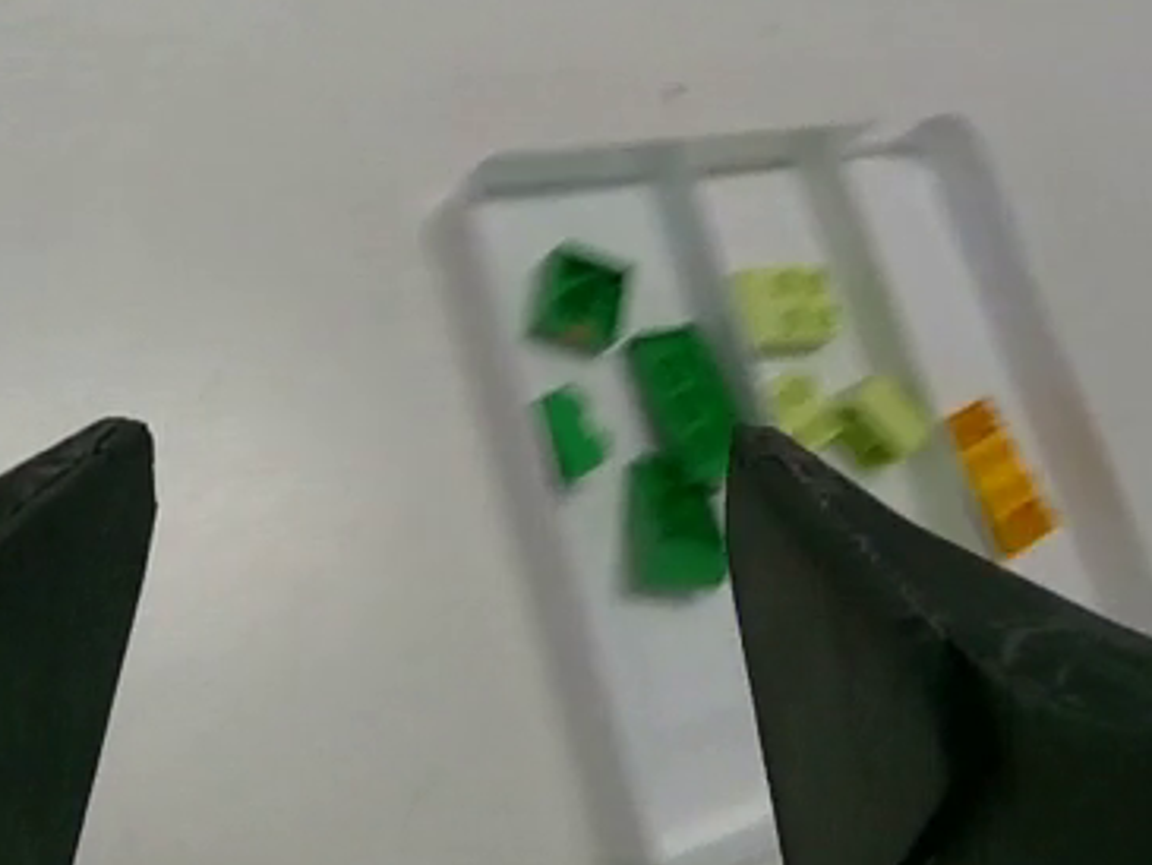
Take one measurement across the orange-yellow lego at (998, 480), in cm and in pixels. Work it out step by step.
Actual size ~ 6.3 cm
Endpoints: (963, 409), (1030, 545)
Size in the image = sqrt((1030 - 963)**2 + (545 - 409)**2) = 152 px
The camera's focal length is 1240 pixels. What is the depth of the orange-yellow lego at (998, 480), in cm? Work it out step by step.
Depth = focal length * actual size / size in the image = 1240 * 6.3 / 152 = 51.4 cm
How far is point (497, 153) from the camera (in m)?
0.483
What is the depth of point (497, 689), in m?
0.441
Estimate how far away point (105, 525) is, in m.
0.133
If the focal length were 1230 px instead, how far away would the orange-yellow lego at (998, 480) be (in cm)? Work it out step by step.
Depth = focal length * actual size / size in the image = 1230 * 6.3 / 152 = 51.0 cm
